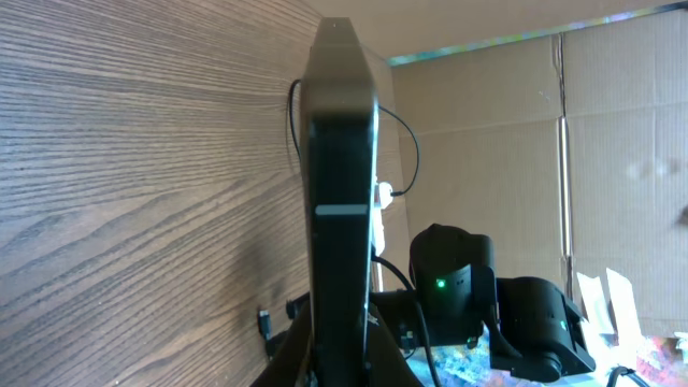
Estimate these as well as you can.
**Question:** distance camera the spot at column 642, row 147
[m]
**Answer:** 0.862 m

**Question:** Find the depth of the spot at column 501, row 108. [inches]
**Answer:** 38.0 in

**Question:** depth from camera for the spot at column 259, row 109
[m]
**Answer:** 0.422 m

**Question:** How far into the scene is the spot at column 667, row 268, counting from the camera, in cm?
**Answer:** 88.7 cm

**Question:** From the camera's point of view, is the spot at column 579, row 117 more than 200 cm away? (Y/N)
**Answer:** N

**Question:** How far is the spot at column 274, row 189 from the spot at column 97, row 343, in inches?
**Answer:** 9.7 in

